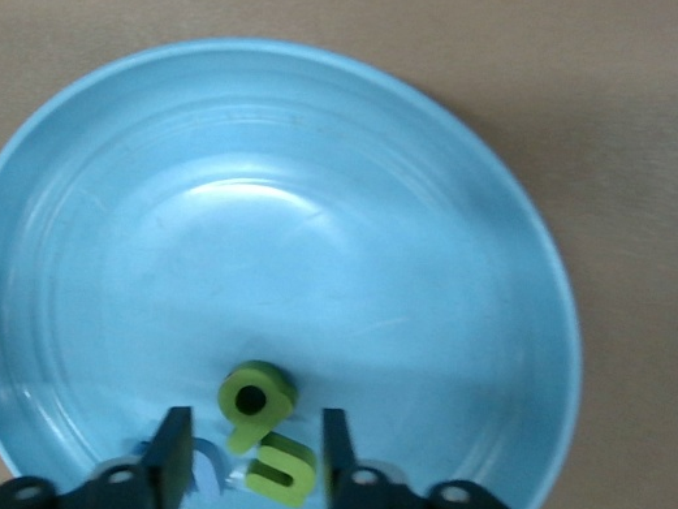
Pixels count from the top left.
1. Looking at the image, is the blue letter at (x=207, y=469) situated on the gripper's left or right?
Left.
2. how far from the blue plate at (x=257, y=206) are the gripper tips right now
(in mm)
About 81 mm.
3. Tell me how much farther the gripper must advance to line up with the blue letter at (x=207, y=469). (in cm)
About 2.2 cm.
